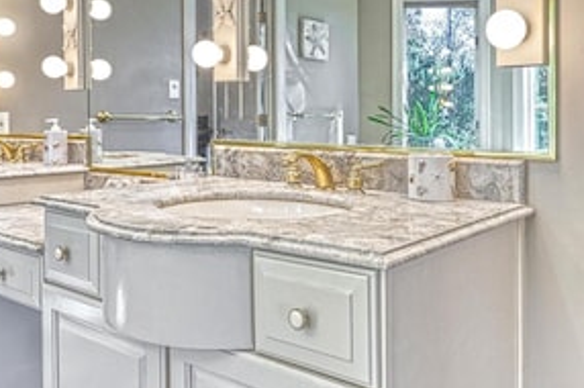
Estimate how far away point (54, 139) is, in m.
2.525
